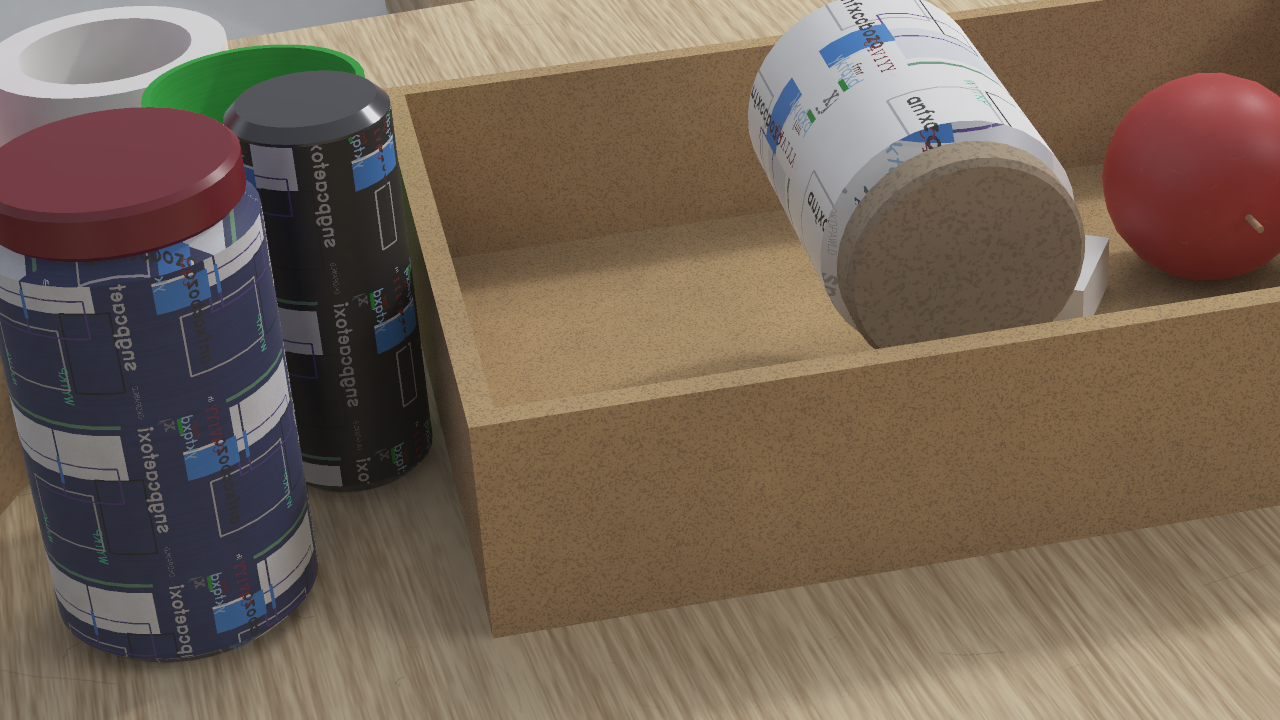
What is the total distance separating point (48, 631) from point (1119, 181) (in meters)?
0.406

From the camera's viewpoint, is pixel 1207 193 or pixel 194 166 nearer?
pixel 194 166

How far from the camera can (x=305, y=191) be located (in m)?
0.715

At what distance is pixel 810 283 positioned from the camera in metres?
0.878

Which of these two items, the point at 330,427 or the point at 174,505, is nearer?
the point at 174,505

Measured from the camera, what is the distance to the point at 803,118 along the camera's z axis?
75.5cm

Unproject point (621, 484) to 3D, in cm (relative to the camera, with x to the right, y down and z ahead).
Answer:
(-0.5, 3.7, 68.1)

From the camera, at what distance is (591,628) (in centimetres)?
70.0

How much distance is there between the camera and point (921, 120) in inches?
28.10

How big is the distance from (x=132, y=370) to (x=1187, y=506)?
1.078 ft

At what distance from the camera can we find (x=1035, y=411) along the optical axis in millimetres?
698

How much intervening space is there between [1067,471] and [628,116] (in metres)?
0.267

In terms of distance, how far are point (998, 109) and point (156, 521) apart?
0.947 feet

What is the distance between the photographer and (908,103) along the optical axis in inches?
28.49

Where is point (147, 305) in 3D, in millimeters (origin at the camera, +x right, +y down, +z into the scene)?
(-135, -15, 633)

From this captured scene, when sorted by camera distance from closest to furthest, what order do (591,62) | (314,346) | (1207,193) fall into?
(314,346) < (1207,193) < (591,62)

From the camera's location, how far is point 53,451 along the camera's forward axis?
0.662m
